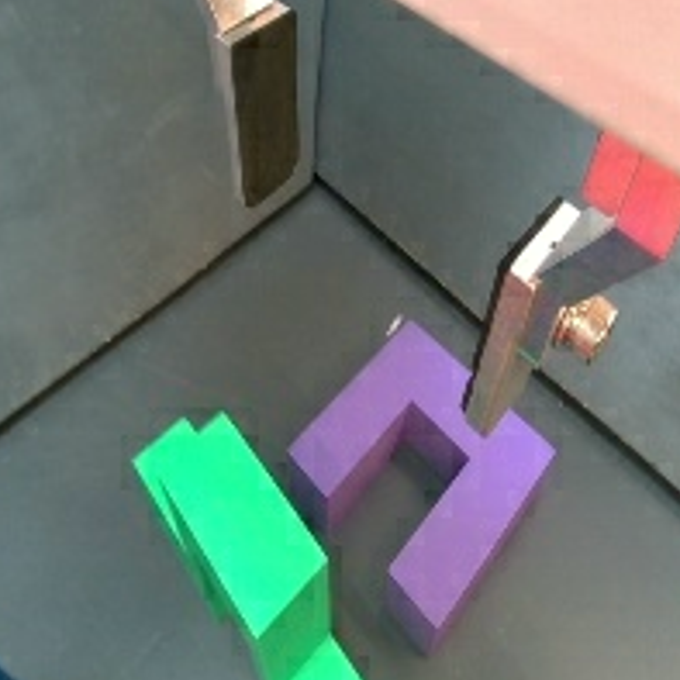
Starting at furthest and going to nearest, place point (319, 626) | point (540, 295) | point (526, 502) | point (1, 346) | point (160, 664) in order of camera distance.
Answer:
point (1, 346)
point (526, 502)
point (160, 664)
point (319, 626)
point (540, 295)

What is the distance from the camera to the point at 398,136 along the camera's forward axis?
0.39m

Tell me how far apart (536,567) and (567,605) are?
0.065 ft

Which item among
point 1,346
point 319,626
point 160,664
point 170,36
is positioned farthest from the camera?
point 170,36

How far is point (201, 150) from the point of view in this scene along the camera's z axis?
0.38 m

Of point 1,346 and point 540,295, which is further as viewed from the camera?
point 1,346

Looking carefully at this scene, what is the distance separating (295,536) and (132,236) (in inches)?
9.15

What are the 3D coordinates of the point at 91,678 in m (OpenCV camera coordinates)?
(-0.119, 0.121, 0.247)

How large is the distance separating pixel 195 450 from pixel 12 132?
0.22 m

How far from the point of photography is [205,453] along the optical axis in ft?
0.64

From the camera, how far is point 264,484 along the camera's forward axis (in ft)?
0.62

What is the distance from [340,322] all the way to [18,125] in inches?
8.33

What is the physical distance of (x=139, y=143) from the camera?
35.4 cm

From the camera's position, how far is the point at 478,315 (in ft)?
1.17

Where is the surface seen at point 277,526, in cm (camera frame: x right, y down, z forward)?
(-2.1, 4.8, 18.2)

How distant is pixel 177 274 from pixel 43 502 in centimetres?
13.7

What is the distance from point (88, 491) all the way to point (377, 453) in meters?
0.16

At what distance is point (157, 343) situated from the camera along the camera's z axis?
0.35 meters

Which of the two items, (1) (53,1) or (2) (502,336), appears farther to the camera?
(1) (53,1)

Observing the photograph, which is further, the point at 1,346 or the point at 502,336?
the point at 1,346

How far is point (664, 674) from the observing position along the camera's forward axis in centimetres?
25.2

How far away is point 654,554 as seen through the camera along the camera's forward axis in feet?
0.93

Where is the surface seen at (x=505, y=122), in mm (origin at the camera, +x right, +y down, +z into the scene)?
(107, -105, 355)
